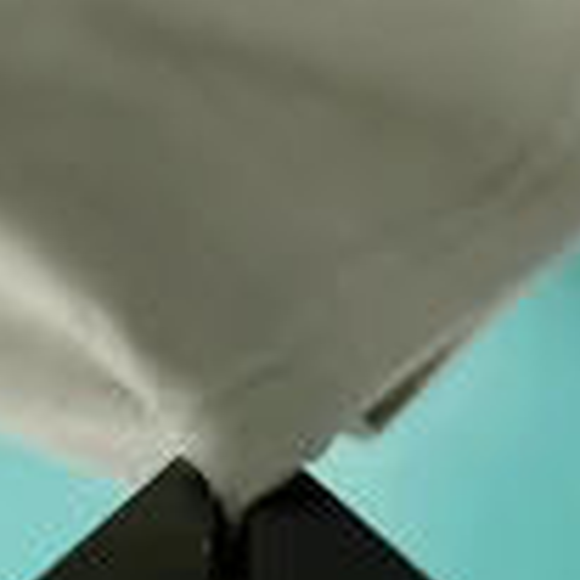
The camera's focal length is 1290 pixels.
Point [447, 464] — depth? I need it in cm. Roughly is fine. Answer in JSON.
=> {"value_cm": 27}
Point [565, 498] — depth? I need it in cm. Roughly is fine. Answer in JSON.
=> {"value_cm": 27}
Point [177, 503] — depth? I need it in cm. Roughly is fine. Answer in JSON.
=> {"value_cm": 14}
